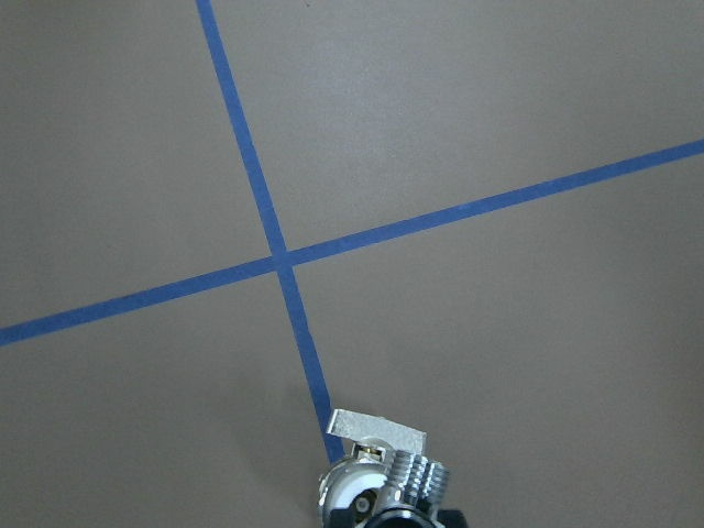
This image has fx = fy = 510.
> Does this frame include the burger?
no
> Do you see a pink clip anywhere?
no
